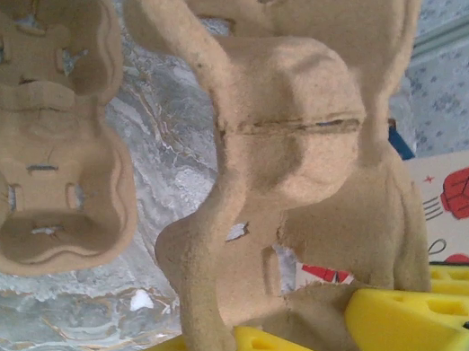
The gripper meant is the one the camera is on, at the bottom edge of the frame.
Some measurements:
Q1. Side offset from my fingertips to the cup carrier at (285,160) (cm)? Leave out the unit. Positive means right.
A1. 1.4

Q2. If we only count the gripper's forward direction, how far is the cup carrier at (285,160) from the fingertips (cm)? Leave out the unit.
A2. 0.7

